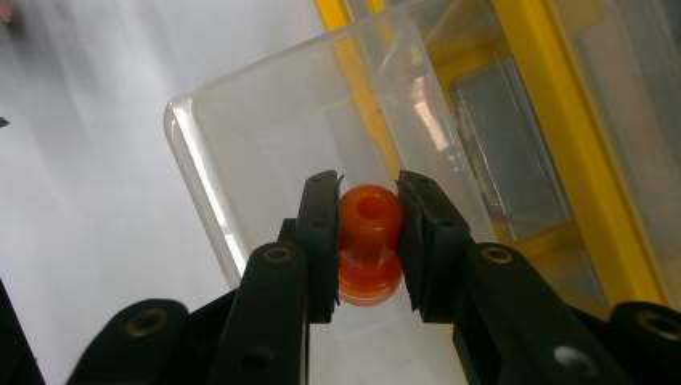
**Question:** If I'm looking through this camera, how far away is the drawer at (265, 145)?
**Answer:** 296 mm

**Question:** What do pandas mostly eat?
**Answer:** Bamboo

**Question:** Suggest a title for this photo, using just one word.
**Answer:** Pinched

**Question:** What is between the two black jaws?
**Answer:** A shiny orange-red plastic piece with a round hole in its end is between the jaws.

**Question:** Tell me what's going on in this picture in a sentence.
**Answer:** A black gripper holds a small rounded orange-red object over a clear plastic bin, with a yellow frame beside it and a pale surface below.

